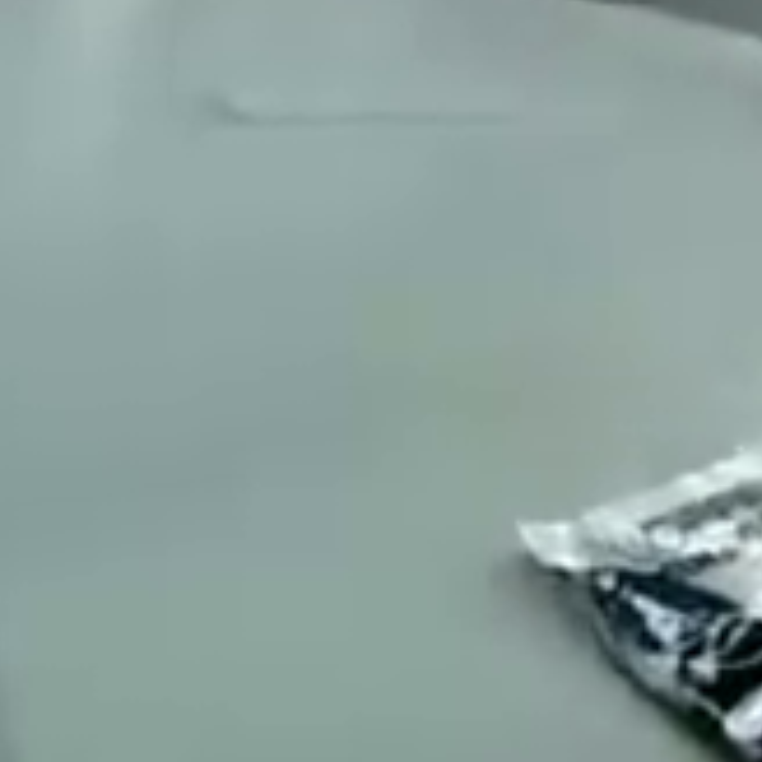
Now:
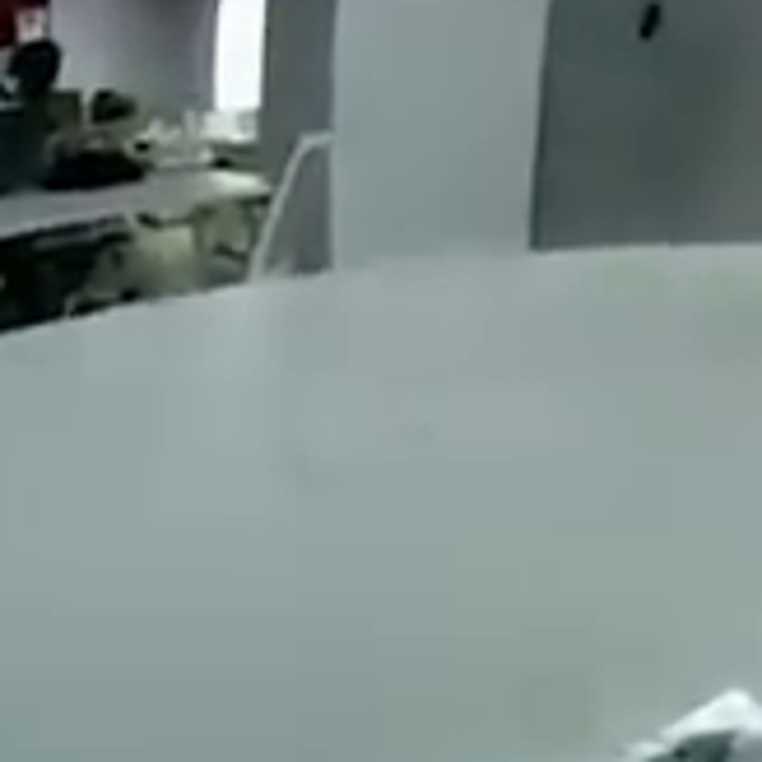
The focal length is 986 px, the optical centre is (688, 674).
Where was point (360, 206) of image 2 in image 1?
out of view
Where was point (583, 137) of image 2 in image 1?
out of view
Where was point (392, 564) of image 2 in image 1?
[337, 225]
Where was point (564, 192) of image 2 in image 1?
out of view
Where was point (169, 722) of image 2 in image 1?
[34, 379]
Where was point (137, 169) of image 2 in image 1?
out of view
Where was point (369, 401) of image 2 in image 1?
[297, 68]
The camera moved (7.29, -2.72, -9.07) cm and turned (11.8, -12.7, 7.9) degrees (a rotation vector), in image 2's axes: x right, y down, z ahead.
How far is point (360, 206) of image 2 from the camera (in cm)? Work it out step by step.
Match in image 1: out of view, so can't triangulate
Depth by eye ≈ 254.1 cm
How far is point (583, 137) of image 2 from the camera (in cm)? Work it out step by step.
Match in image 1: out of view, so can't triangulate
Depth by eye ≈ 334.2 cm
